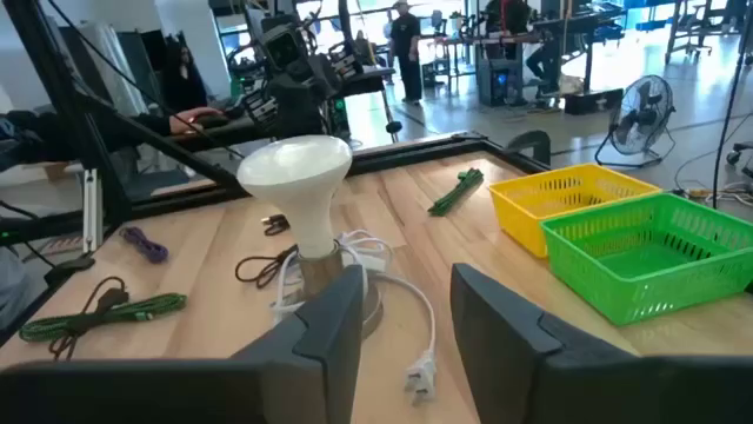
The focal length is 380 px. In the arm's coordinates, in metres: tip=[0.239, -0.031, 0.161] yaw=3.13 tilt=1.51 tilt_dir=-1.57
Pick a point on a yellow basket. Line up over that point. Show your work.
Yellow basket: pixel (537, 198)
Going straight down, the gripper lands: below the picture
Error right in the picture ~ 0.183 m
Error up in the picture ~ 0.369 m
Picture right, in the arm's axes = (cos(yaw), sin(yaw)) = (cos(3.13), sin(3.13)) = (-1.000, 0.012)
Picture up, in the arm's axes = (-sin(yaw), cos(yaw)) = (-0.012, -1.000)
Move = error right * picture right + error up * picture up = 0.183 * (-1.000, 0.012) + 0.369 * (-0.012, -1.000) = (-0.187, -0.367) m
Target = tip + move = (0.239, -0.031) + (-0.187, -0.367) = (0.052, -0.398) m
Distance to move = sqrt((-0.187)**2 + (-0.367)**2) = 0.412 m
Lined up before the move (within 0.02 m)? 0.412 >= 0.02, so no
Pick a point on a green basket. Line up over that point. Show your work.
Green basket: pixel (652, 253)
Going straight down, the gripper lands: below the picture
Error right in the picture ~ 0.256 m
Error up in the picture ~ 0.249 m
Picture right, in the arm's axes = (cos(yaw), sin(yaw)) = (cos(3.13), sin(3.13)) = (-1.000, 0.012)
Picture up, in the arm's axes = (-sin(yaw), cos(yaw)) = (-0.012, -1.000)
Move = error right * picture right + error up * picture up = 0.256 * (-1.000, 0.012) + 0.249 * (-0.012, -1.000) = (-0.259, -0.246) m
Target = tip + move = (0.239, -0.031) + (-0.259, -0.246) = (-0.020, -0.277) m
Distance to move = sqrt((-0.259)**2 + (-0.246)**2) = 0.357 m
Lined up before the move (within 0.02 m)? 0.357 >= 0.02, so no
